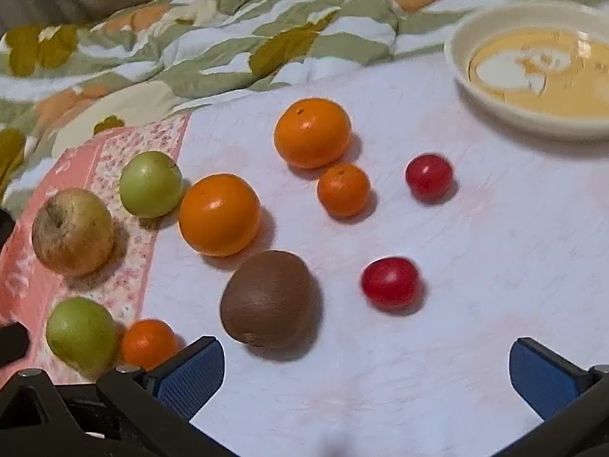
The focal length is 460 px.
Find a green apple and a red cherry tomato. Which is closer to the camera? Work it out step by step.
Green apple: at (152, 187), depth ≈ 32.3 cm
Red cherry tomato: at (389, 280), depth ≈ 25.3 cm
Depths: 25.3 < 32.3
Closer: red cherry tomato
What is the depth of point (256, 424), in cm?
23.6
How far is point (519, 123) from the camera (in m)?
0.312
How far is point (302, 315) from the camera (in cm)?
24.9
